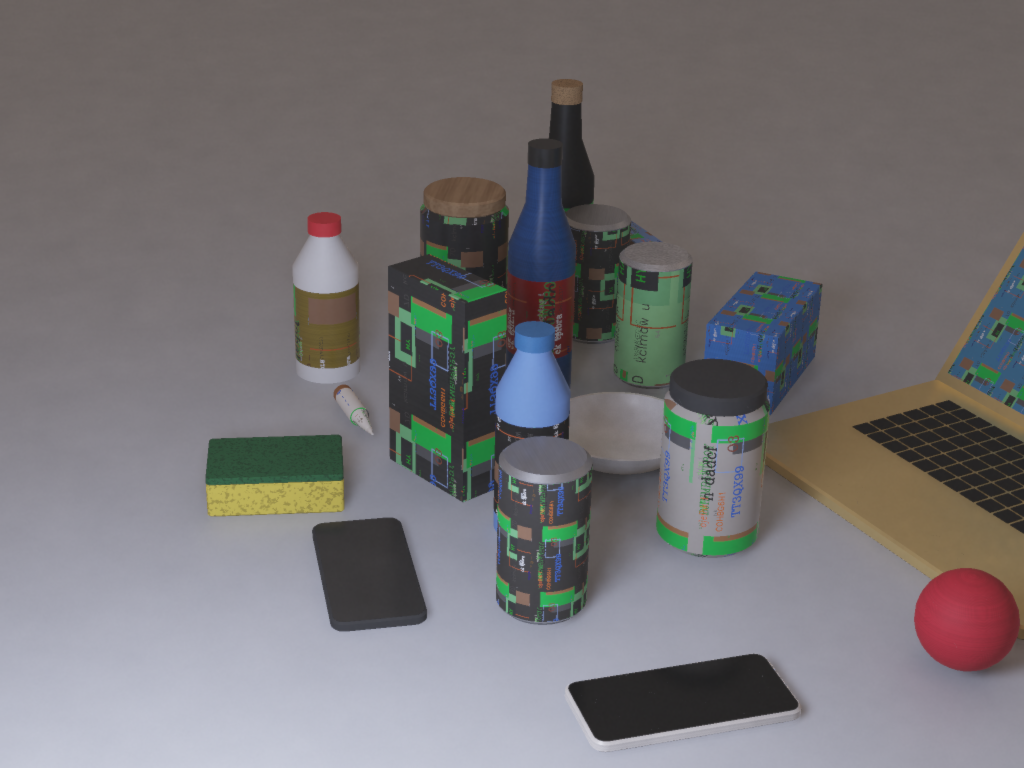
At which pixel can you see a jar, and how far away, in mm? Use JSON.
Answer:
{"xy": [712, 457], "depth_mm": 1302}

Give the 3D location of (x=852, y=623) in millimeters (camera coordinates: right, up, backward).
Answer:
(246, -173, -1269)

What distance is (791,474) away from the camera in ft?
4.76

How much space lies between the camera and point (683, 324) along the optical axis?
1.59 metres

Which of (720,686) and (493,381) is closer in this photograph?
(720,686)

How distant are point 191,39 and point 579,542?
1.66 m

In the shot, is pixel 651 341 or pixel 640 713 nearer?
pixel 640 713

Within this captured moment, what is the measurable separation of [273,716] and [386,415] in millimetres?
443

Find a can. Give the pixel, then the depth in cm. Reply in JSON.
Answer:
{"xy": [543, 529], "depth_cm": 122.0}

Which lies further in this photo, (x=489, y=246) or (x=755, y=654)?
(x=489, y=246)

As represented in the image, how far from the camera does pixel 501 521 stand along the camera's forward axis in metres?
1.24

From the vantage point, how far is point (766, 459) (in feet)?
4.85

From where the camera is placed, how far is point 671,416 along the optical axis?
1312 millimetres

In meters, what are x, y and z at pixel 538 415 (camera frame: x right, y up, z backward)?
(0.020, -0.023, -1.312)

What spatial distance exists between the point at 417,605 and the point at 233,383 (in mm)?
420

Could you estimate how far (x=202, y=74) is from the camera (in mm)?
2509

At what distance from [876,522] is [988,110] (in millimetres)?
1219

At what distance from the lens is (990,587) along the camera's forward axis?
118.9 cm

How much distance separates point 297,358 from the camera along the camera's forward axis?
1.61 meters
